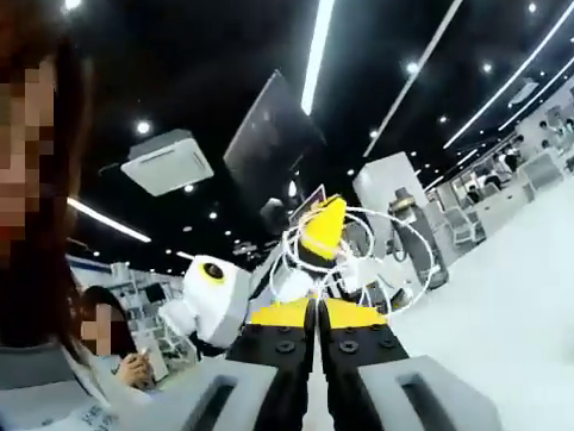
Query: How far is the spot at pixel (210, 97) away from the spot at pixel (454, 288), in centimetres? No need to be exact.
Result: 256
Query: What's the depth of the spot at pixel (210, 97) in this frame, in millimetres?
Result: 2275
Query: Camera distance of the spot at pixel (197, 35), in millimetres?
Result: 1594
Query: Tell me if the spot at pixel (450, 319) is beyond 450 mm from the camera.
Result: No
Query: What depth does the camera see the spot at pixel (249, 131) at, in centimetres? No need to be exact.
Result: 109
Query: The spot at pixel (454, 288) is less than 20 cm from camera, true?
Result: No
